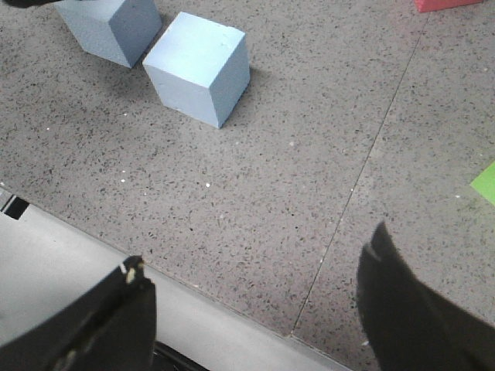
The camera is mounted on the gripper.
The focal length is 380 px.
the resting block at (196, 66) grasp width (mm): 86
the resting block at (196, 66) depth estimate (mm): 294
